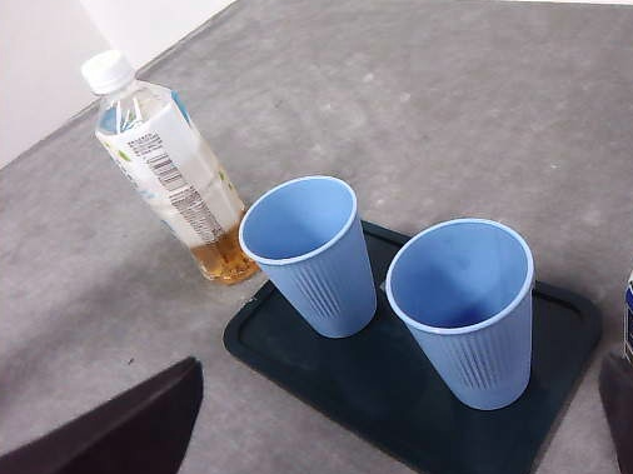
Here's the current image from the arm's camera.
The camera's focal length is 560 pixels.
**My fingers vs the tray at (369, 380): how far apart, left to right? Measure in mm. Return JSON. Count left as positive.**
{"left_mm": 22}

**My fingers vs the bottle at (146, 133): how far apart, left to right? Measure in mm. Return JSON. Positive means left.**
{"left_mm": 175}

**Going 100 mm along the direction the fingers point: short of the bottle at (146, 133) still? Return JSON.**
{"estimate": true}

